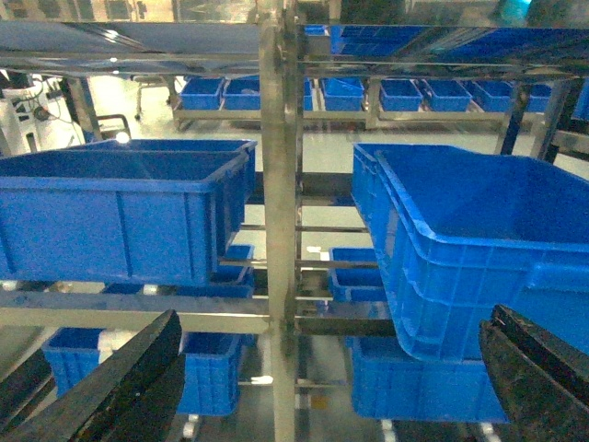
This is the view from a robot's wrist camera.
Report the depth value at the spot at pixel 365,184.
(A) 40.3 cm
(B) 19.0 cm
(C) 85.6 cm
Answer: (C)
depth from camera for the spot at pixel 437,403
(A) 122.6 cm
(B) 81.7 cm
(C) 184.0 cm
(D) 54.4 cm
Answer: (B)
Camera-to-spot at pixel 229,201 range?
(A) 69.6 cm
(B) 33.6 cm
(C) 48.3 cm
Answer: (A)
between the spot at pixel 225,401 and the spot at pixel 536,330 which is further from camera
(A) the spot at pixel 225,401
(B) the spot at pixel 536,330
Answer: (A)
